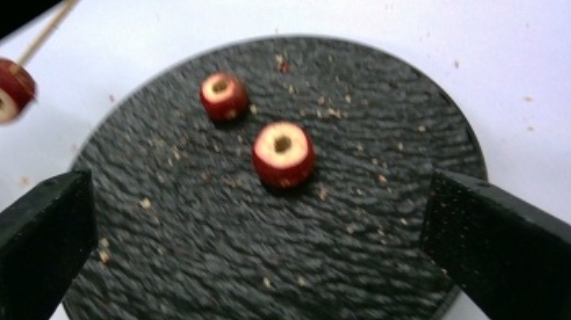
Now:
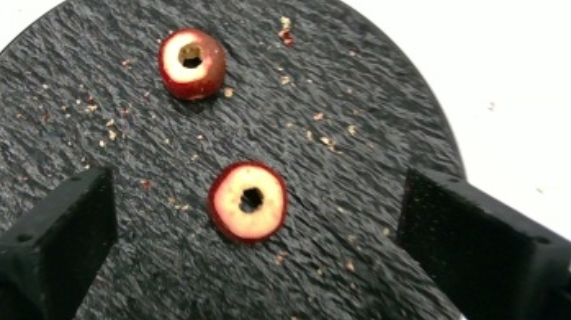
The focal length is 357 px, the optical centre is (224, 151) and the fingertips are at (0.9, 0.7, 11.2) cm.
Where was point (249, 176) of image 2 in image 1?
[276, 129]
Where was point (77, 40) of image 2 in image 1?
[144, 114]
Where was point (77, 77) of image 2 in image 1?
[146, 135]
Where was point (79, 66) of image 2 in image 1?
[147, 128]
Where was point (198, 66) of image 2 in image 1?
[226, 88]
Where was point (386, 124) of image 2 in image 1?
[374, 88]
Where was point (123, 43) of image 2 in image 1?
[176, 109]
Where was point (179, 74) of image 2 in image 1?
[215, 98]
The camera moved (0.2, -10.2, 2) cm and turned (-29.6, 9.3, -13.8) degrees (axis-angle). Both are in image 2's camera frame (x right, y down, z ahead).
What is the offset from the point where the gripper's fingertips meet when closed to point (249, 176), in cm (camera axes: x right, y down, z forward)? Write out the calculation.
Same point in image 1: (276, 129)
Lens distortion: small
With the camera's turn undone = (276, 129) rotated by (29.6, -9.3, 13.8) degrees = (250, -69)
Parallax in y = -69 - 176 = -245 px
Pixels from centre = -69 - 151 = -220 px
Depth = (focal length * move down - pixels from centre * move ahead) / parallax = (357 * (-10.2) - (-220) * 2) / (-245) = (-3641.4 - (-440)) / (-245) = -3201.4 / (-245) = 13.1 cm
Right of the camera = (x - centre x) * depth / focal length = (249 - 224) * 13.1 / 357 = 0.9 cm
Down from the camera = (y - centre y) * depth / focal length = (176 - 151) * 13.1 / 357 = 0.9 cm
Offset = (right, down, depth) - fingertips = (0.9, 0.9, 13.1) - (0.9, 0.7, 11.2) = (0.0, 0.2, 1.9) cm
If I closed now, would that point be between the fingertips? no
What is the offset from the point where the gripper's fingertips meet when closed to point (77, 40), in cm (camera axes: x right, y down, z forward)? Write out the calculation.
Same point in image 1: (144, 114)
Lens distortion: small
With the camera's turn undone = (144, 114) rotated by (29.6, -9.3, 13.8) degrees = (93, -147)
Parallax in y = -147 - 40 = -187 px
Pixels from centre = -147 - 151 = -298 px
Depth = (focal length * move down - pixels from centre * move ahead) / parallax = (357 * (-10.2) - (-298) * 2) / (-187) = (-3641.4 - (-596)) / (-187) = -3045.4 / (-187) = 16.3 cm
Right of the camera = (x - centre x) * depth / focal length = (77 - 224) * 16.3 / 357 = -6.7 cm
Down from the camera = (y - centre y) * depth / focal length = (40 - 151) * 16.3 / 357 = -5.1 cm
Offset = (right, down, depth) - fingertips = (-6.7, -5.1, 16.3) - (0.9, 0.7, 11.2) = (-7.6, -5.8, 5.1) cm
If I closed now, would that point be between the fingertips? no
